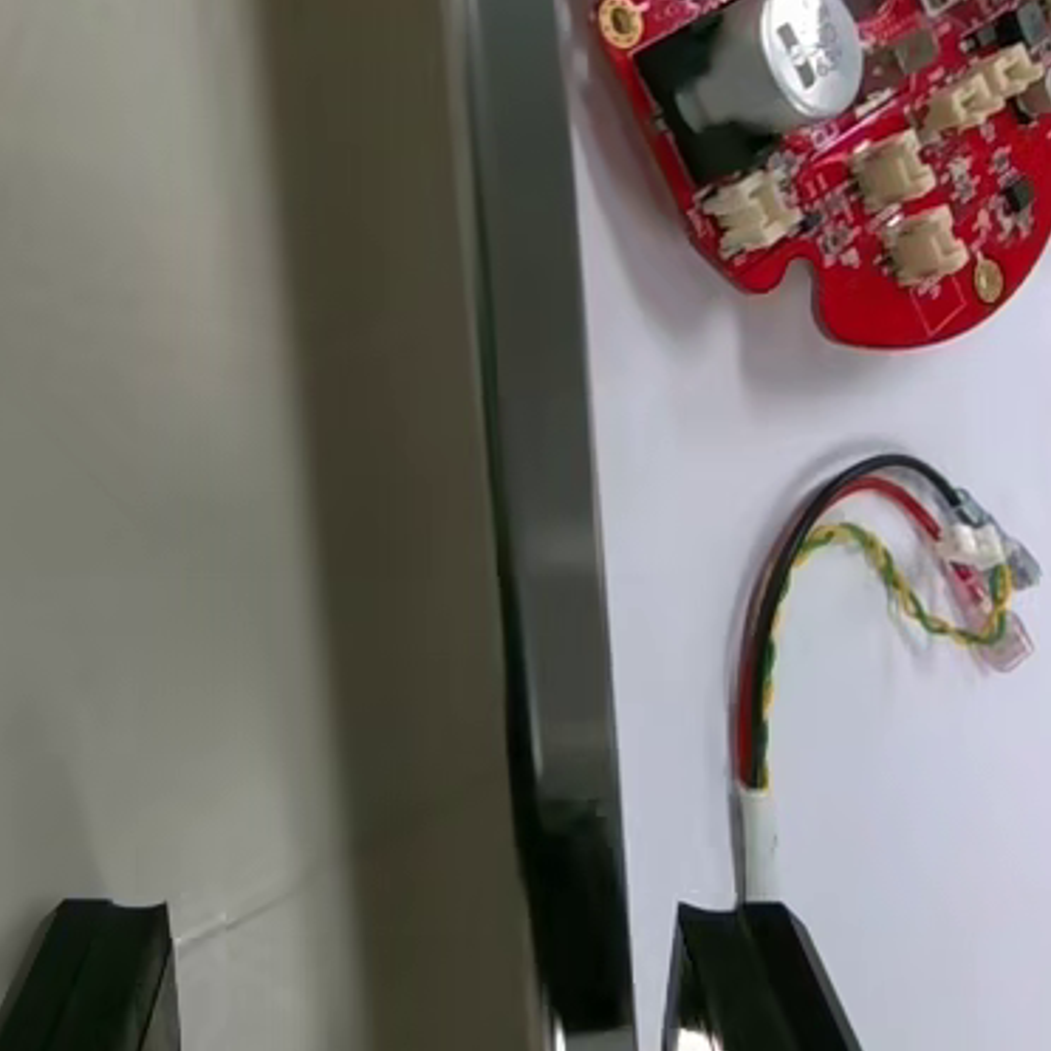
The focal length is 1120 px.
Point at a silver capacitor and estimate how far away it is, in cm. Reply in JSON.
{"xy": [792, 52], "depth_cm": 12.5}
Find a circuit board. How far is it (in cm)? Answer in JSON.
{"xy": [1004, 190], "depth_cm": 16.6}
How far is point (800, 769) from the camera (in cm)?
16.6
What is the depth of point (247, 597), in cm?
11.5
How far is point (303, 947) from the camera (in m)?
0.121
